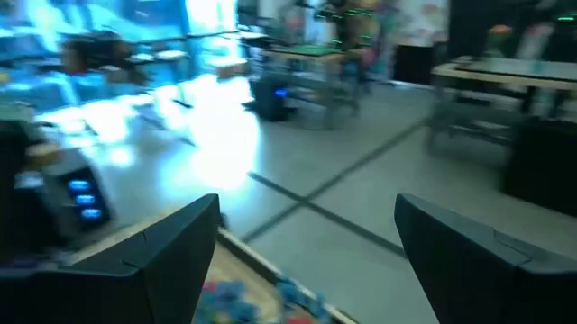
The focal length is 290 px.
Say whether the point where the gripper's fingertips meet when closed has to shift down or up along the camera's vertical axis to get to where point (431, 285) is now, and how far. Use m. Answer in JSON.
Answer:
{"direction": "down", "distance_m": 0.019}

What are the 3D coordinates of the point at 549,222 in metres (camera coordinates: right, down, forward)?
(1.825, 0.440, 2.012)

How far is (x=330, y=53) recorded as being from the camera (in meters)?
3.41

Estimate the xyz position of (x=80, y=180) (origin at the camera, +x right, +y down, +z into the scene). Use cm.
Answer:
(-139.1, 14.2, 196.9)

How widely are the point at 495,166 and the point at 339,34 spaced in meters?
2.32

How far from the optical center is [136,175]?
2.85m

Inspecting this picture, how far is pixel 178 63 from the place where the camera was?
455.0cm

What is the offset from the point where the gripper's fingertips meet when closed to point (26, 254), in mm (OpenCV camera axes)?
(-493, 158, 431)

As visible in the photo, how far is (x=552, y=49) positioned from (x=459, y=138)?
1147mm

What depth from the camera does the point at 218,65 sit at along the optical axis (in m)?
4.89

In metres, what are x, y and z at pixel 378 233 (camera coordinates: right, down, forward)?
(0.631, 0.508, 2.010)

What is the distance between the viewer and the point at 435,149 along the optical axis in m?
3.03

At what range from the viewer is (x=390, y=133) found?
3439 mm

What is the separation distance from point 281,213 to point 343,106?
1.93 m

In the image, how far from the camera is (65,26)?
3.63 m

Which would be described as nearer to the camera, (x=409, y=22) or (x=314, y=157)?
(x=314, y=157)

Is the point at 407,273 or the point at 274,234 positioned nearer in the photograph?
the point at 407,273

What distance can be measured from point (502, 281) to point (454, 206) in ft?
8.23

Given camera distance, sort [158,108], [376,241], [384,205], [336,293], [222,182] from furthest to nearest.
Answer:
[158,108]
[222,182]
[384,205]
[376,241]
[336,293]

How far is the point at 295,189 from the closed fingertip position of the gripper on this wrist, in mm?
2437

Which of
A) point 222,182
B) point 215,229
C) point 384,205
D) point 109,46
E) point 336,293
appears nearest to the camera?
point 215,229

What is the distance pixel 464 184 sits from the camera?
8.062 ft

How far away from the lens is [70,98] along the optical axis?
378.6cm

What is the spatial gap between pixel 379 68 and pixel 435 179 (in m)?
3.04

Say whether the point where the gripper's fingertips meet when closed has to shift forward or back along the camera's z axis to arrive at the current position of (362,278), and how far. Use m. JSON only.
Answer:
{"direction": "forward", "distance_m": 1.588}

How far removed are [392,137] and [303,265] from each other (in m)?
2.12

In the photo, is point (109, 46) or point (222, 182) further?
point (109, 46)
